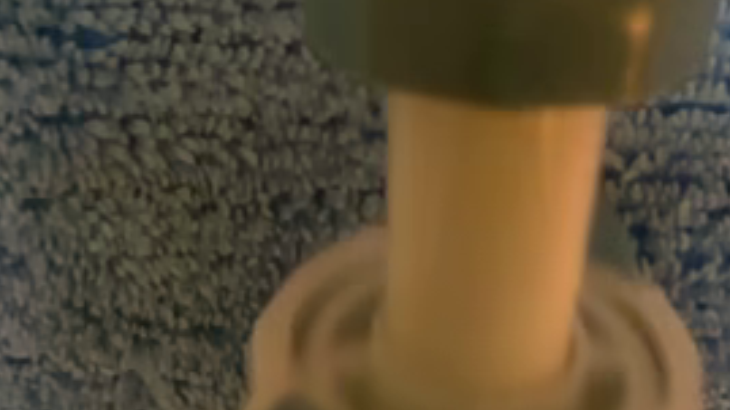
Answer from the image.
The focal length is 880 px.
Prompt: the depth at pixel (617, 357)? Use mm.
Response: 86 millimeters.

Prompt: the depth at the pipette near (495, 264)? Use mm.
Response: 80 millimeters.

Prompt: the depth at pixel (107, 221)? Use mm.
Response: 99 millimeters.

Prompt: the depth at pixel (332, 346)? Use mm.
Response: 89 millimeters.

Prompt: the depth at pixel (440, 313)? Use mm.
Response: 82 millimeters.

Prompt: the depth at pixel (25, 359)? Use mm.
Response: 110 millimeters.

